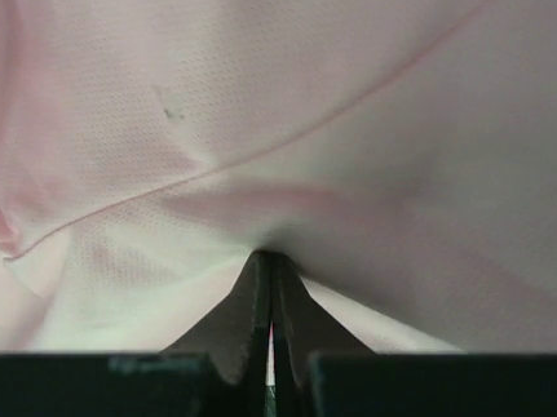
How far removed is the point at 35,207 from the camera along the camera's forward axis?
0.156m

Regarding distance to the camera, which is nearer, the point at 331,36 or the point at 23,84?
the point at 331,36

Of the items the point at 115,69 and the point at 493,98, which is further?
the point at 115,69

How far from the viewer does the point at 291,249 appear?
0.135 m

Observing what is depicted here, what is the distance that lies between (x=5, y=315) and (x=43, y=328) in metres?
0.017

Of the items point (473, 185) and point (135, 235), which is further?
point (135, 235)

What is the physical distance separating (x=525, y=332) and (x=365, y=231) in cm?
4.9

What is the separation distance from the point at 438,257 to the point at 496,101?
0.133ft

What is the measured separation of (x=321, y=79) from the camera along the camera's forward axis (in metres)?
0.109

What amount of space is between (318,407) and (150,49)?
10.7 cm

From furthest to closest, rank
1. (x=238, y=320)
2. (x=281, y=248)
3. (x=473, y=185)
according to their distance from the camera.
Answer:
(x=281, y=248), (x=473, y=185), (x=238, y=320)

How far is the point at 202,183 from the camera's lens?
0.431ft

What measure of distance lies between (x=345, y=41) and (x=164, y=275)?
0.086 metres

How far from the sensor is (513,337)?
13.1 centimetres

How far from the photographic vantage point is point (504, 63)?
0.332 feet

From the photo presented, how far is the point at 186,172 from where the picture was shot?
0.430 feet

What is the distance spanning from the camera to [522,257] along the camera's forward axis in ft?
0.393

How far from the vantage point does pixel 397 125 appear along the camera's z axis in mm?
111

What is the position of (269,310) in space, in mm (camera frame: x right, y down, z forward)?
(-2, 21, 106)

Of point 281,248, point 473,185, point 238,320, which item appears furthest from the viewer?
point 281,248

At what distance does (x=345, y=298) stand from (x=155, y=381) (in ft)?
0.353

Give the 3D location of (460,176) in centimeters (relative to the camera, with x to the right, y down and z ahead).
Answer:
(4.1, -0.7, 11.5)

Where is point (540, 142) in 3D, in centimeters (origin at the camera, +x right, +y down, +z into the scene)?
(5.6, -1.4, 10.7)
